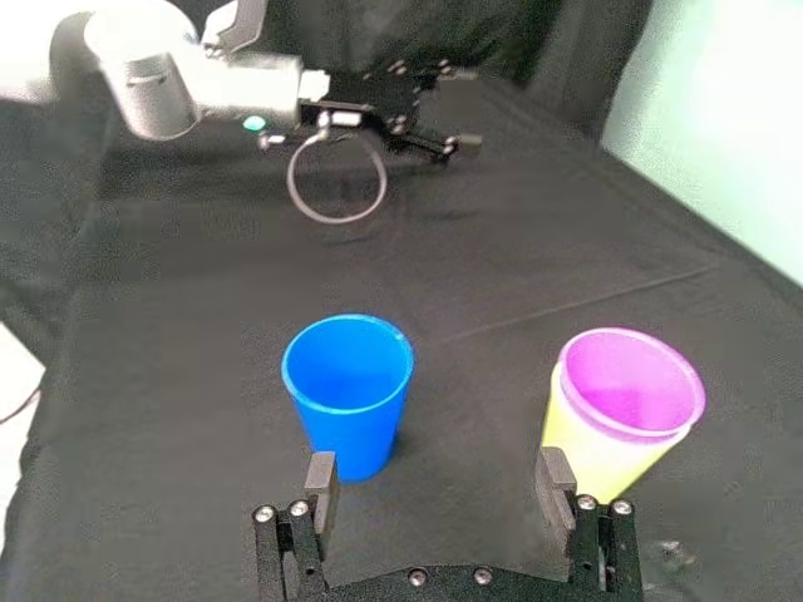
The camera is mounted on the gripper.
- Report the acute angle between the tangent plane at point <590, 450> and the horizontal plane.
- 84°
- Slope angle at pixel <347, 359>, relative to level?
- 83°
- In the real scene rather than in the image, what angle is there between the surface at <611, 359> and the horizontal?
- 80°
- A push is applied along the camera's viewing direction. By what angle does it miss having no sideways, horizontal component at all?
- 48°
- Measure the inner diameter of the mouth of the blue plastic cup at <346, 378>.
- 6.0 cm
